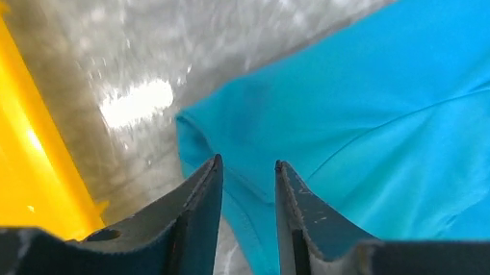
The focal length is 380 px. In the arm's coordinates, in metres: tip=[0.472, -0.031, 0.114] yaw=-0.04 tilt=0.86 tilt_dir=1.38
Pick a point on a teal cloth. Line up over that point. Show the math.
Teal cloth: at (424, 118)
Going straight down, the gripper lands at: (229, 145)
Error right in the picture ≈ 0.137 m
Error up in the picture ≈ 0.019 m
Picture right, in the arm's axes = (cos(yaw), sin(yaw)) = (cos(-0.04), sin(-0.04)) = (0.999, -0.040)
Picture up, in the arm's axes = (-sin(yaw), cos(yaw)) = (0.040, 0.999)
Move = error right × picture right + error up × picture up = 0.137 × (0.999, -0.040) + 0.019 × (0.040, 0.999) = (0.138, 0.014) m
New position = tip + move = (0.472, -0.031) + (0.138, 0.014) = (0.610, -0.017) m
Length of the move = √(0.138² + 0.014²) = 0.139 m
Lined up already (within 0.02 m)? 0.139 ≥ 0.02, so no
